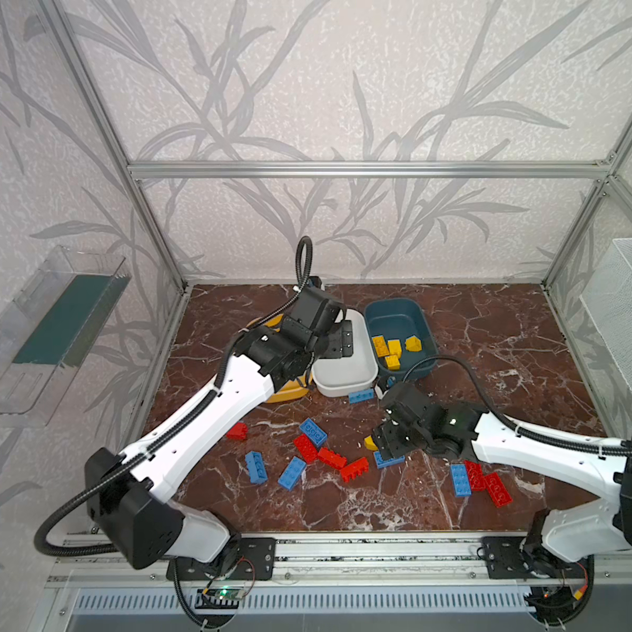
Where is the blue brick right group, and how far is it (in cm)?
(460, 477), 83.9 cm
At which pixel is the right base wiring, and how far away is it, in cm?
(562, 602), 71.7 cm
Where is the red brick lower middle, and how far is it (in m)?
(354, 471), 0.839 m
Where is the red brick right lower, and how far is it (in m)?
(499, 494), 0.813 m
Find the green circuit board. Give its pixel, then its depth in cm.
(227, 597), 71.1 cm
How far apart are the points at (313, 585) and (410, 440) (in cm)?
34.2
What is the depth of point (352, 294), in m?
1.21
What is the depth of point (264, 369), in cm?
49.5
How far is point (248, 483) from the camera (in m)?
0.83
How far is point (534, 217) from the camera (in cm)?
110.1
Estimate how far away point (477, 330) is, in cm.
111.4
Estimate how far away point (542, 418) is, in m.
0.94
